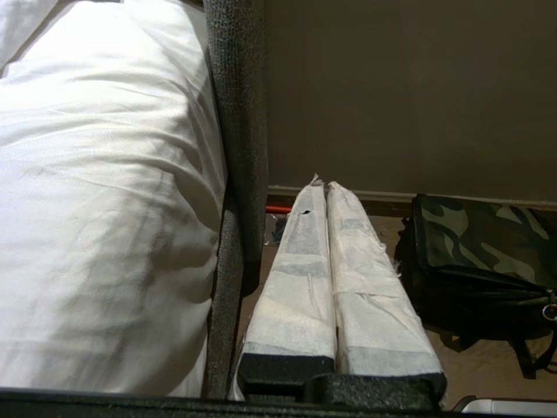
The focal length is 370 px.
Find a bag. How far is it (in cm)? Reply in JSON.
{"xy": [493, 270], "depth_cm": 68.5}
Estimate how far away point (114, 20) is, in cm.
39.3
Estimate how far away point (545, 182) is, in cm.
88.1
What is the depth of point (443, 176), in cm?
88.8
